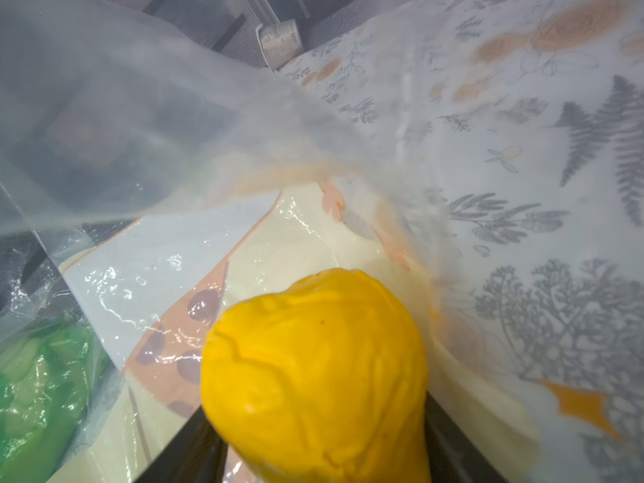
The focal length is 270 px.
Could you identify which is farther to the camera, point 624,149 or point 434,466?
point 624,149

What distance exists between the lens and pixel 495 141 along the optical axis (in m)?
0.15

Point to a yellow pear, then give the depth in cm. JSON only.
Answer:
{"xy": [318, 367], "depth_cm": 6.3}

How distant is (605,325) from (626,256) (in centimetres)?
2.5

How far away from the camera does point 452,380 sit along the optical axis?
103mm

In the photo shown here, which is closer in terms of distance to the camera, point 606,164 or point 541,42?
point 606,164

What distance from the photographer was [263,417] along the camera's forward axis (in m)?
0.06

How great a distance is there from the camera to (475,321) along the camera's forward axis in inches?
4.29

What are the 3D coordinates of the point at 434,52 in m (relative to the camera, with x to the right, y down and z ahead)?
(0.094, -0.148, 0.232)

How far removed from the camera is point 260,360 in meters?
0.06

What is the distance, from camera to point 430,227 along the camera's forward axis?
0.14 m

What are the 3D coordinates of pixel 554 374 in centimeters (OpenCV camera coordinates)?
(7.4, 4.0, 8.9)

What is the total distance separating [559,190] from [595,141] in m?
0.03

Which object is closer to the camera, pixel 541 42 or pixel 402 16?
pixel 541 42

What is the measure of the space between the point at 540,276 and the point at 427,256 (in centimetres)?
4.4

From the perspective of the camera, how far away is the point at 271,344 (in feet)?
0.21

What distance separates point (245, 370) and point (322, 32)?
0.54m

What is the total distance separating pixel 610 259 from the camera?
0.316ft
